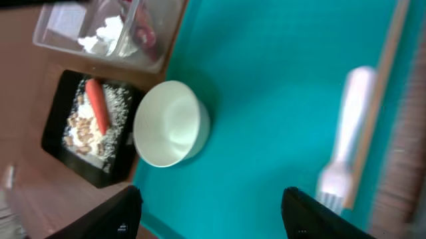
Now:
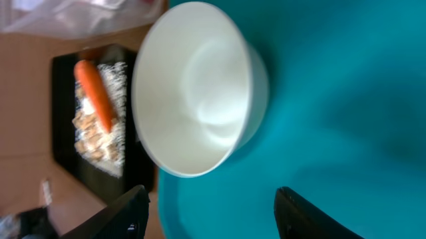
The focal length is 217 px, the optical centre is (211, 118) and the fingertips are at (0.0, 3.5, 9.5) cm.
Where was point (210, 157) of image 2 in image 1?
[171, 159]
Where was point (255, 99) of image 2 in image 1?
[199, 134]
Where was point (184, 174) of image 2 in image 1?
[156, 164]
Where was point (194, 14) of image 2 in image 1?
[176, 86]
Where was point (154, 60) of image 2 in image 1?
[150, 103]
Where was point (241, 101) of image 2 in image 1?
[193, 134]
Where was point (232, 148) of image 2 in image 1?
[184, 157]
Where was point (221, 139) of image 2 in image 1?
[179, 151]
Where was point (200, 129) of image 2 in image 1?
[168, 144]
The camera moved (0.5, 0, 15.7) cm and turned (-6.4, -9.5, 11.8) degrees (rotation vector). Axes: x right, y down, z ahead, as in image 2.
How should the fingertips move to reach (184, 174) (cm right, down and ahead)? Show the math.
Same point in image 1: (156, 164)
Lens distortion: small
Without the rotation = (156, 164) rotated by (6.4, 9.5, -11.8) degrees = (201, 145)
Shift in y = 145 − 174 = -29 px
Pixels from centre = 145 − 118 = 27 px
Depth = (focal length × move down − pixels from centre × move ahead) ÷ shift = (217 × 0 − 27 × 15.7) ÷ (-29) = (0 − 423.9) ÷ (-29) = -423.9 ÷ (-29) = 14.6 cm
Right of the camera = (x − centre x) × depth ÷ focal length = (184 − 211) × 14.6 ÷ 217 = -1.8 cm
Down from the camera = (y − centre y) × depth ÷ focal length = (174 − 118) × 14.6 ÷ 217 = 3.8 cm
From the fingertips = (right, down, depth) − fingertips = (-1.8, 3.8, 14.6) − (0.0, 3.5, 9.5) = (-1.8, 0.3, 5.1) cm
Between the fingers? no
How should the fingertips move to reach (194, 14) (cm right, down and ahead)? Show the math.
Same point in image 1: (176, 86)
Lens distortion: small
Without the rotation = (176, 86) rotated by (6.4, 9.5, -11.8) degrees = (203, 66)
Shift in y = 66 − 14 = 52 px
Pixels from centre = 66 − 118 = -52 px
Depth = (focal length × move down − pixels from centre × move ahead) ÷ shift = (217 × 0 − (-52) × 15.7) ÷ 52 = (0 − (-816.4)) ÷ 52 = 816.4 ÷ 52 = 15.7 cm
Right of the camera = (x − centre x) × depth ÷ focal length = (194 − 211) × 15.7 ÷ 217 = -1.2 cm
Down from the camera = (y − centre y) × depth ÷ focal length = (14 − 118) × 15.7 ÷ 217 = -7.5 cm
From the fingertips = (right, down, depth) − fingertips = (-1.2, -7.5, 15.7) − (0.0, 3.5, 9.5) = (-1.2, -11.0, 6.2) cm
Between the fingers? no
